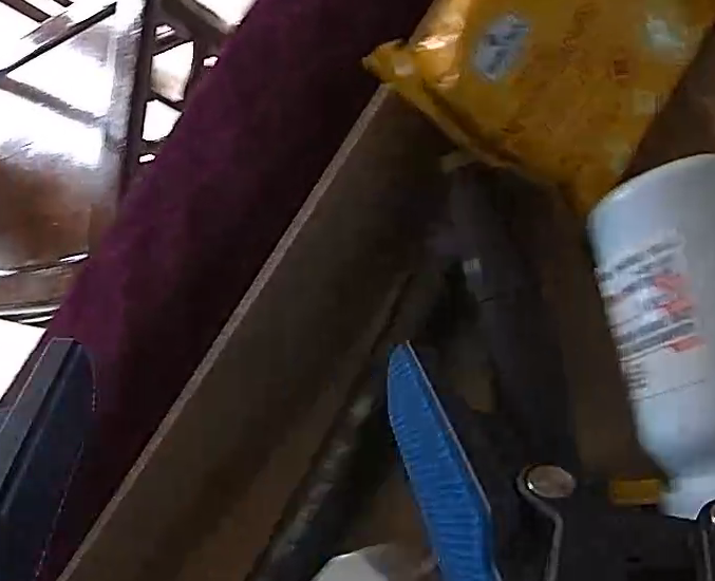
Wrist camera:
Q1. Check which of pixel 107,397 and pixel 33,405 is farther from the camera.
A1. pixel 107,397

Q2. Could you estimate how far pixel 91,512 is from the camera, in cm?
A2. around 17.2 cm

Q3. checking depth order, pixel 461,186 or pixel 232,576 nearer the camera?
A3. pixel 461,186

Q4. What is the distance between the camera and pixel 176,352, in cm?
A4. around 17.2 cm

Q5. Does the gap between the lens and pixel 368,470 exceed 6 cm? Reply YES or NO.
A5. YES

